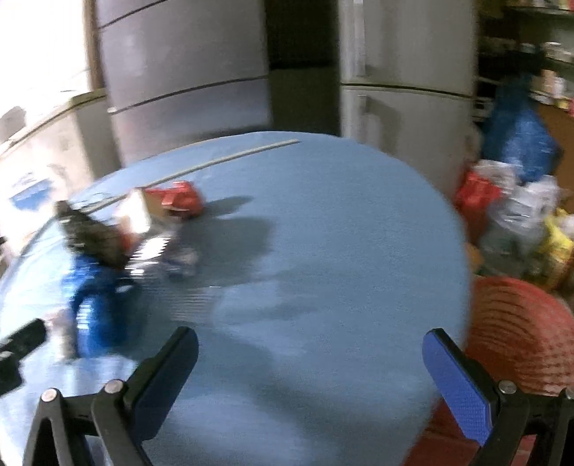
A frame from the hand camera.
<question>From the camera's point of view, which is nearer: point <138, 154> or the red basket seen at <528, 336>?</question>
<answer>The red basket seen at <528, 336></answer>
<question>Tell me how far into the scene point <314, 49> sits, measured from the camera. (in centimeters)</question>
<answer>About 122.9cm</answer>
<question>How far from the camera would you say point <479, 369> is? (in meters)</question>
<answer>About 0.065m</answer>
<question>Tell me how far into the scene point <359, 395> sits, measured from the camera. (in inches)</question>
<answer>About 6.4in</answer>
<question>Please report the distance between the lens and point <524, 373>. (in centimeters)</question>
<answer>About 25.7cm</answer>
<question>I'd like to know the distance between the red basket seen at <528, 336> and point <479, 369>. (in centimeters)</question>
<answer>About 37.8cm</answer>
